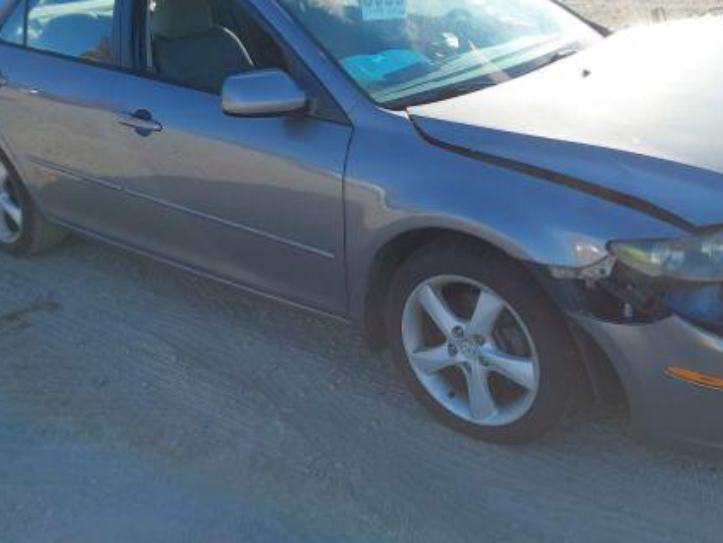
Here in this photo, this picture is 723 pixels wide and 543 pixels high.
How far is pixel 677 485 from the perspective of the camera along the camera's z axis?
2.82 m

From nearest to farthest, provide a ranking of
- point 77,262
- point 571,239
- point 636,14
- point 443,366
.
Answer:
point 571,239 → point 443,366 → point 77,262 → point 636,14

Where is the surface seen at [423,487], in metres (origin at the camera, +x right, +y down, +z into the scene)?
(0.20, 0.70, 2.93)

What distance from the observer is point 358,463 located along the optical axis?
3069 millimetres

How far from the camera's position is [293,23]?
3313 millimetres

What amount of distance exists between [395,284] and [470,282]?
33 centimetres

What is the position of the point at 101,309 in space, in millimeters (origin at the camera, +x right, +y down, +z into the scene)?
(-1190, 175, 4262)

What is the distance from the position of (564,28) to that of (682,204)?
161cm

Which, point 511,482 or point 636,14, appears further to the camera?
point 636,14

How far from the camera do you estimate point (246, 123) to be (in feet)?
11.0

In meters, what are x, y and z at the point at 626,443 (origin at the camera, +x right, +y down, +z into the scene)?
(0.90, 0.59, 3.04)

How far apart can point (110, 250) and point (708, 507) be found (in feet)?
11.1

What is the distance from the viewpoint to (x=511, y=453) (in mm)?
3034

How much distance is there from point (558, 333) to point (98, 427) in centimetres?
172

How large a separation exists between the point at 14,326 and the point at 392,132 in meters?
2.13

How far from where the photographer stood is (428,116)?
2.98 metres

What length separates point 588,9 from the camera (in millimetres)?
10834

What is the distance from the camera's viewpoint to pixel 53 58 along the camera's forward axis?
166 inches

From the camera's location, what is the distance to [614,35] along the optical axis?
3.86m

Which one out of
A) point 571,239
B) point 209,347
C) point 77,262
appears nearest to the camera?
point 571,239

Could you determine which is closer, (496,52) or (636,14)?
(496,52)

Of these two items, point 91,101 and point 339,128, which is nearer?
point 339,128

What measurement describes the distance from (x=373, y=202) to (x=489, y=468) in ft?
3.16
